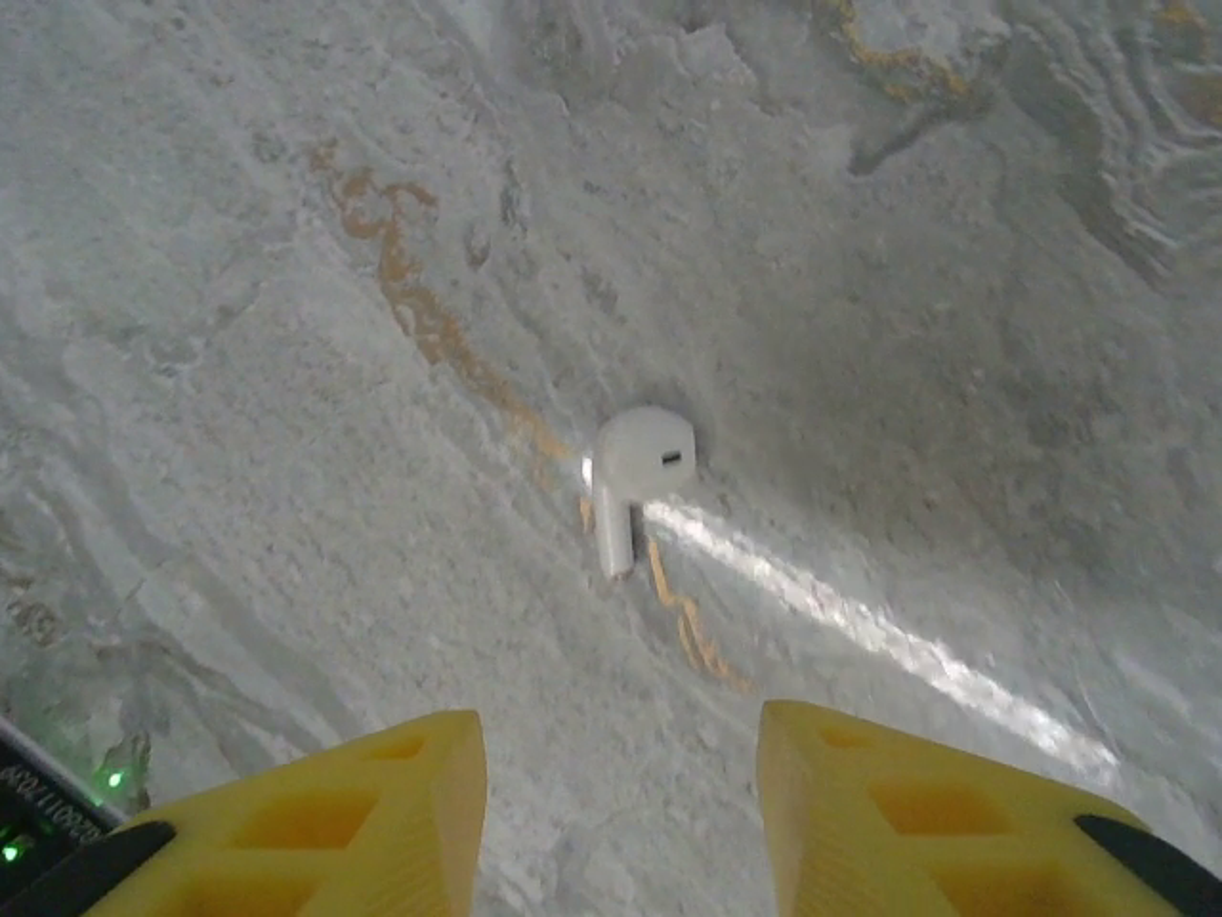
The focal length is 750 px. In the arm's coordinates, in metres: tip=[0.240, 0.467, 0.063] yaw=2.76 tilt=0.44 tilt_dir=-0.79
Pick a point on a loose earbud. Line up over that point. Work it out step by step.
Loose earbud: at (631, 482)
Spot straight below the gripper: (717, 597)
Offset right in the picture ≈ -0.011 m
Offset up in the picture ≈ 0.022 m
Picture right, in the arm's axes = (cos(yaw), sin(yaw)) = (cos(2.76), sin(2.76)) = (-0.928, 0.372)
Picture up, in the arm's axes = (-sin(yaw), cos(yaw)) = (-0.372, -0.928)
Move = offset right × picture right + offset up × picture up = -0.011 × (-0.928, 0.372) + 0.022 × (-0.372, -0.928) = (0.002, -0.025) m
New position = tip + move = (0.240, 0.467) + (0.002, -0.025) = (0.242, 0.442) m
Distance to move = √(0.002² + (-0.025)²) = 0.025 m
Lined up already (within 0.02 m)? 0.025 ≥ 0.02, so no
